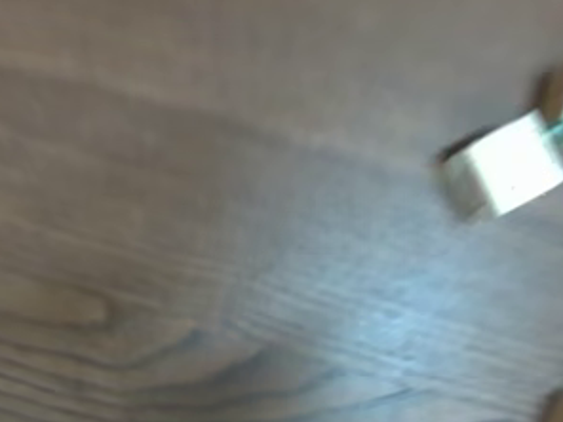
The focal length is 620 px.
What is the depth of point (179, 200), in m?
0.262
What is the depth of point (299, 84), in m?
0.269
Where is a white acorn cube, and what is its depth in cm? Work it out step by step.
Location: (503, 170)
Endpoints: (451, 196), (551, 146)
Apparent size = √((551 - 451)² + (196 - 146)²) = 112 px
True size ≈ 4.5 cm
Distance = focal length · true size / apparent size = 620 · 4.5 / 112 = 24.9 cm
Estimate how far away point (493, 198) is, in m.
0.245
